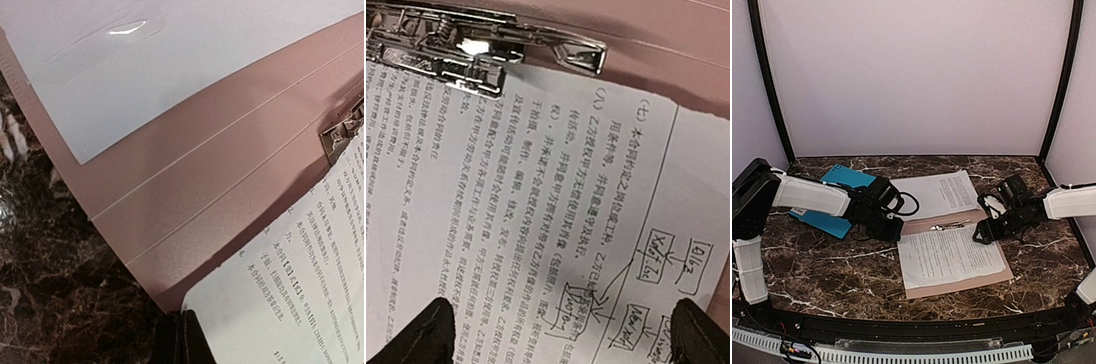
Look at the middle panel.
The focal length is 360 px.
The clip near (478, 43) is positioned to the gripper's left.
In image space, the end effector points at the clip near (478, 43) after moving up.
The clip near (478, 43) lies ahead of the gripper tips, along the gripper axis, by 6cm.
